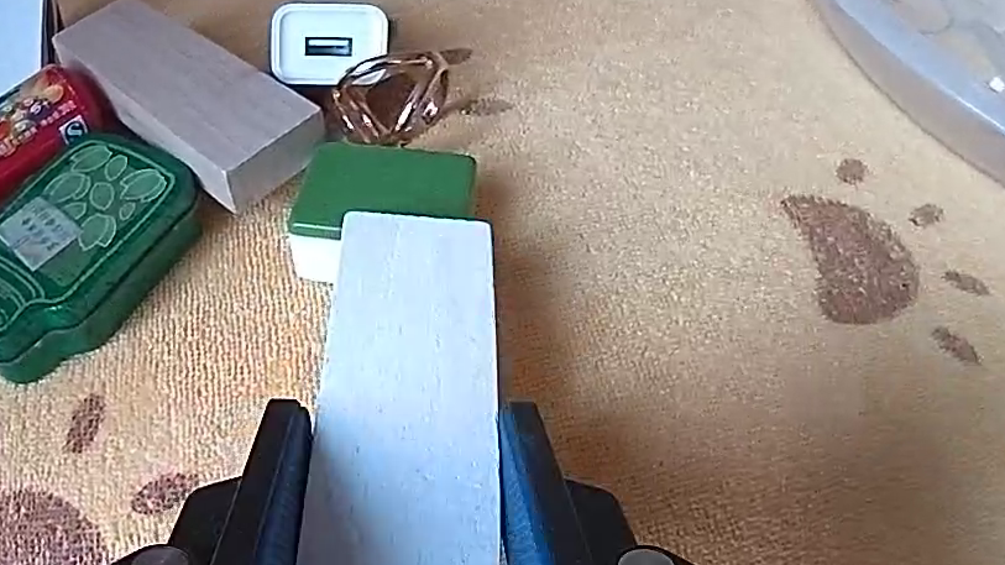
Q1. Sorting items by how far they are from the camera, closest first, does the green tile at pixel 383,183 come after the pale wooden block at pixel 408,437?
A1. yes

Q2. If you traced a finger across the picture starting from its left side, would it hit the white charger after the white block at pixel 6,22?
A2. yes

Q3. In the camera image, is it false that the white charger isn't on the white block at pixel 6,22's right?
A3. yes

Q4. Pulled directly away from the camera, would the pale wooden block at pixel 408,437 lead the way ahead of the white block at pixel 6,22?
A4. no

